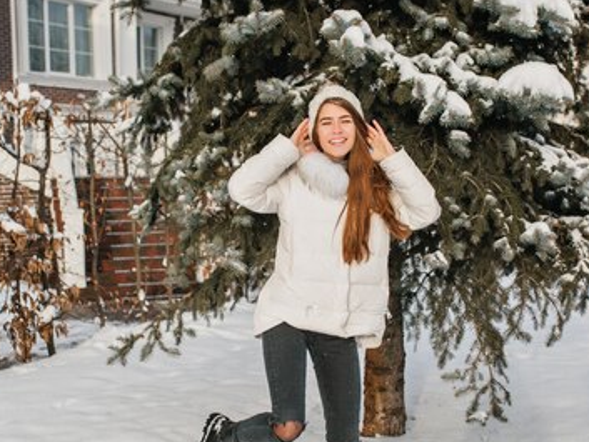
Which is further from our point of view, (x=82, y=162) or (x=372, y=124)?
(x=82, y=162)

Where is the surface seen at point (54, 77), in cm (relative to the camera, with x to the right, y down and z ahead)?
(-525, -313, 1978)

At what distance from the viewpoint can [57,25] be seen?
2041 cm

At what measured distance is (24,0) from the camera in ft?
62.8

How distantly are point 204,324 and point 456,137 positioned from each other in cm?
584

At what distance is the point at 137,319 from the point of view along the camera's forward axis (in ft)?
32.4

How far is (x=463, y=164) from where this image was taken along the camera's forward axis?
14.6ft

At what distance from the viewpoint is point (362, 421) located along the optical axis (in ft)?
18.4

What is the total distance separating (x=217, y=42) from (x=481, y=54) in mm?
1478

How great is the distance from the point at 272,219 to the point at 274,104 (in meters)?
0.59

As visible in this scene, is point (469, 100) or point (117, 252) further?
point (117, 252)

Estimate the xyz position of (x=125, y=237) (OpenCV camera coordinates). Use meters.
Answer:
(-2.45, 0.24, 13.10)

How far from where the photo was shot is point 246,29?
440cm

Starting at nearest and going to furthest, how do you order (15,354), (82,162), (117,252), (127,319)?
(15,354), (127,319), (117,252), (82,162)

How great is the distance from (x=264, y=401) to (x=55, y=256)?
7.63 ft

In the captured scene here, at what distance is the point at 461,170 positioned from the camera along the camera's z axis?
437 centimetres

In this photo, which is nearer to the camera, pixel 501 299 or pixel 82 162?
pixel 501 299

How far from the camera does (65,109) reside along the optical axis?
19873mm

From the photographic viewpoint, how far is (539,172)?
4.56 meters

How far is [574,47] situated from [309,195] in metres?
2.33

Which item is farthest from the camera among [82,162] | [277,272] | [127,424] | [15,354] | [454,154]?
[82,162]

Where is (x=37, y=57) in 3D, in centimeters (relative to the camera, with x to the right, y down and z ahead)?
(-567, -360, 2001)

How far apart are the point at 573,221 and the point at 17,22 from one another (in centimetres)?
1670
